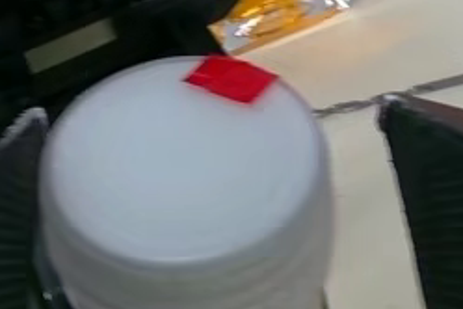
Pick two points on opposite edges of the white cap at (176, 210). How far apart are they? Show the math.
Actual size ~ 3.6 cm
Endpoints: (43, 210), (331, 210)
Size in the image = 331 - 43 = 288 px
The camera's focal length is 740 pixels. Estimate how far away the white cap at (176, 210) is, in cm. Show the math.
Depth = focal length * actual size / size in the image = 740 * 3.6 / 288 = 9.2 cm
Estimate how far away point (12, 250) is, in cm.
8.5
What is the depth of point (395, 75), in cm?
38.4
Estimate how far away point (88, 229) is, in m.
0.088
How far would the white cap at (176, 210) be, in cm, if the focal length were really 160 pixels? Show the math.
Depth = focal length * actual size / size in the image = 160 * 3.6 / 288 = 2.0 cm
